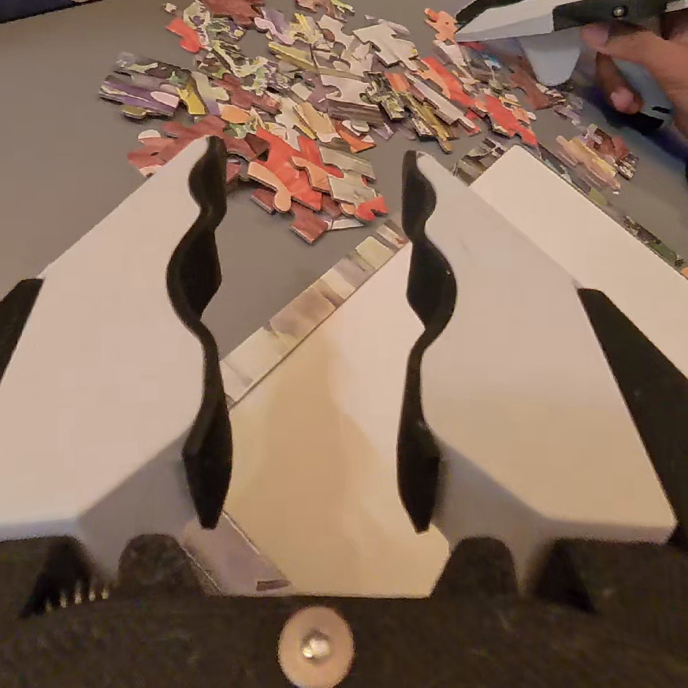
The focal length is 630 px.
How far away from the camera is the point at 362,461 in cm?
21.3

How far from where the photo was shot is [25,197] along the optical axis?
8.09 inches

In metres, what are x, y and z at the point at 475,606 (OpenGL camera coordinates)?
(0.011, -0.021, -0.059)

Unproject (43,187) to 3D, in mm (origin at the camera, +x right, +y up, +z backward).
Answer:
(-104, 56, -211)

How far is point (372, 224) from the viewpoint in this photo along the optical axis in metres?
0.27

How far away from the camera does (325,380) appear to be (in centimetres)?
22.2

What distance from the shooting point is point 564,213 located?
33.6 cm

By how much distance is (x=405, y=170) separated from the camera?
130 millimetres

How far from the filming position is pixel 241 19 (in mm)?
304

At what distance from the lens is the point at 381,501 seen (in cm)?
21.0

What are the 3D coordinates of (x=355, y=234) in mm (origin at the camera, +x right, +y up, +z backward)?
(5, 49, -265)

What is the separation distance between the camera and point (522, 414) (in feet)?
0.26
